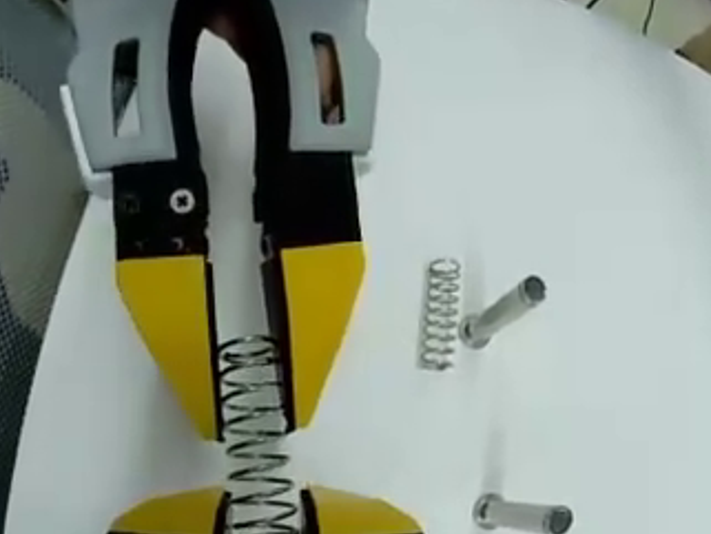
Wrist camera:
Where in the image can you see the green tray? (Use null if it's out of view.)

null

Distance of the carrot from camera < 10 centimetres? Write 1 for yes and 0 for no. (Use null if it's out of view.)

null

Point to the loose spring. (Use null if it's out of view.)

(439,313)

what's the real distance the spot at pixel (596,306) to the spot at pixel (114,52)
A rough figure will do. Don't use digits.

Twenty-six centimetres.

